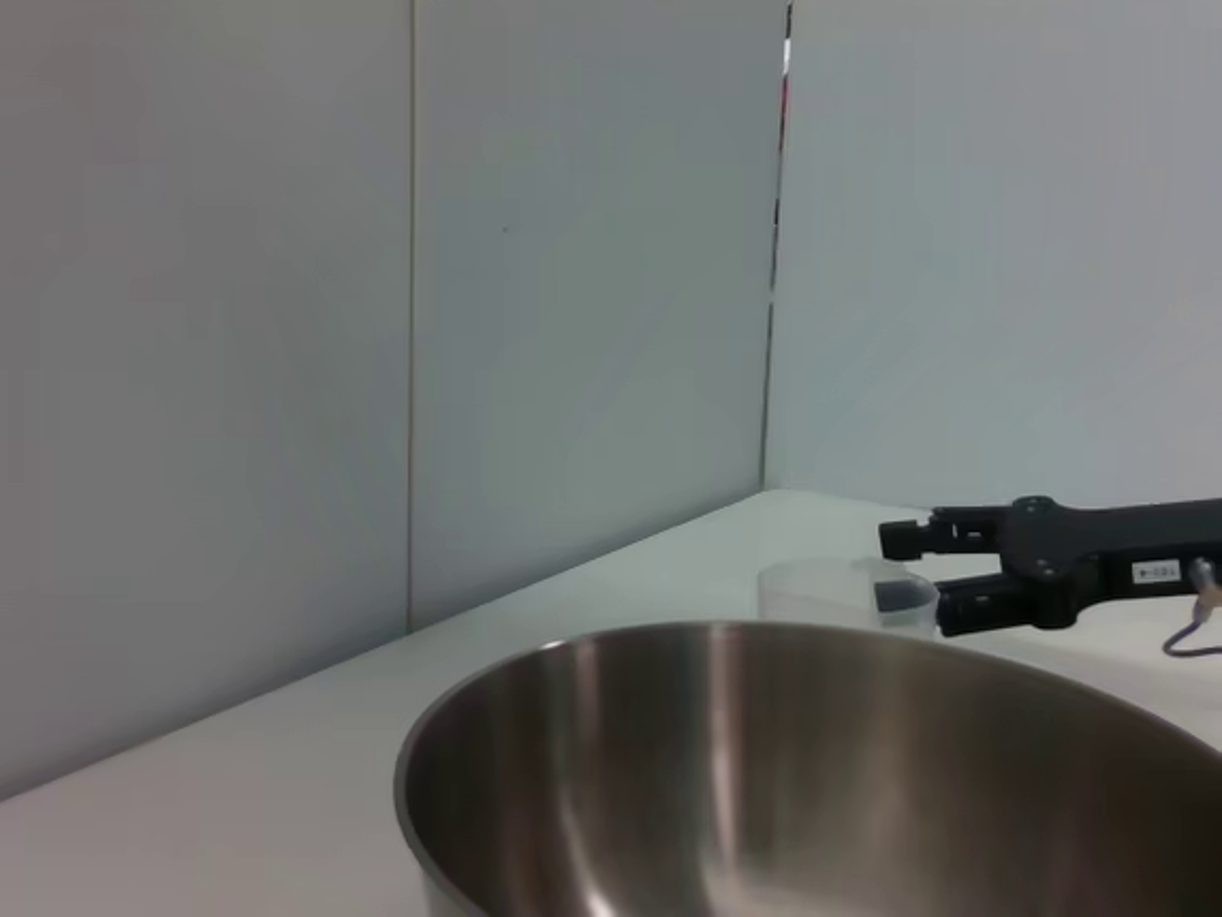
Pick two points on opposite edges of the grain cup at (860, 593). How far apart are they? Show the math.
Real size: about 7.2 cm
Edge pixels: (756, 582), (937, 602)
Size in the image = sqrt((937 - 756)^2 + (602 - 582)^2) = 182 px
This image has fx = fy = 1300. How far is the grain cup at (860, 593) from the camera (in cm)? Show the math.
Distance = focal length * real size / size in the image = 1300 * 7.2 / 182 = 51.4 cm
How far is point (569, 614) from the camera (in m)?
0.718
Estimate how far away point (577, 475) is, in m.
0.807
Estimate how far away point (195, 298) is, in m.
0.555
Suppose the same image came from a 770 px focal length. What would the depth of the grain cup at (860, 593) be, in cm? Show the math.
Distance = focal length * real size / size in the image = 770 * 7.2 / 182 = 30.5 cm
